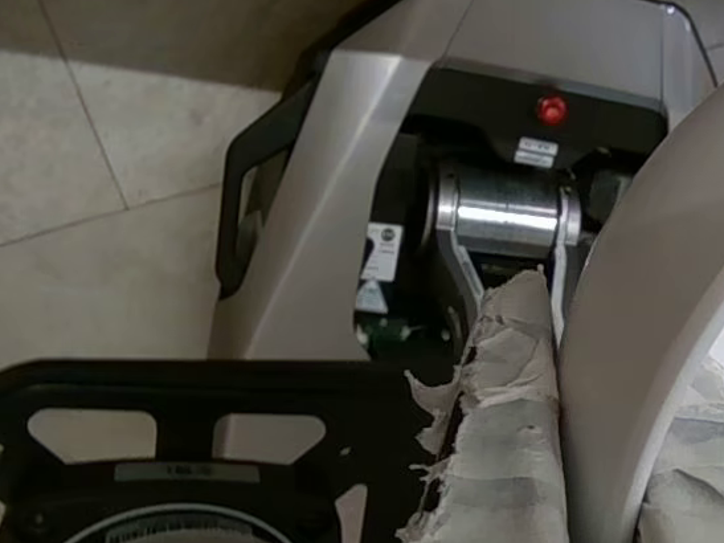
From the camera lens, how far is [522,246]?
955 mm

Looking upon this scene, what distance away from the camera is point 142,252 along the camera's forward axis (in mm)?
1097

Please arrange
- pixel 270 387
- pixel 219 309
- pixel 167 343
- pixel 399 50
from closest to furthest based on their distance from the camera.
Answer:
pixel 270 387
pixel 399 50
pixel 219 309
pixel 167 343

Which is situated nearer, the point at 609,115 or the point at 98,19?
the point at 609,115

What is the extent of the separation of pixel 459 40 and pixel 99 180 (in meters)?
0.473

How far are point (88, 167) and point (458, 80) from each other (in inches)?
18.18

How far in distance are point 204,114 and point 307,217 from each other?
0.268 metres

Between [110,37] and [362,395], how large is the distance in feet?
2.731

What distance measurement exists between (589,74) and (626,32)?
0.176 ft

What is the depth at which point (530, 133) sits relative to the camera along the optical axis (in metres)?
0.858

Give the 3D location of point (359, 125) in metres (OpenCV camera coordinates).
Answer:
(0.000, -0.133, 0.824)

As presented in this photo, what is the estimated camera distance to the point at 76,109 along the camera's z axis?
3.374 ft

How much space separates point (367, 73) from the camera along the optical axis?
81.3cm

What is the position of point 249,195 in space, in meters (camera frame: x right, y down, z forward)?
(-0.106, -0.072, 0.886)

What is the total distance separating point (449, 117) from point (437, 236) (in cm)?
14.0

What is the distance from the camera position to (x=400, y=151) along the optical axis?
868mm

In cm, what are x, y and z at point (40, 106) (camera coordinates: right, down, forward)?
(-34.1, -17.4, 102.2)

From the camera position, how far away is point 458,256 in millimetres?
934

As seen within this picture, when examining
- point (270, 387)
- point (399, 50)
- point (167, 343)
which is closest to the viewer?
point (270, 387)

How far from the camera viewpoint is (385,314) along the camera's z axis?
0.974 m

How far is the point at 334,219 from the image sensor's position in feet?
2.789

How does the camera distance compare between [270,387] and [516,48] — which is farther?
[516,48]

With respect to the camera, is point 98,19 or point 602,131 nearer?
point 602,131
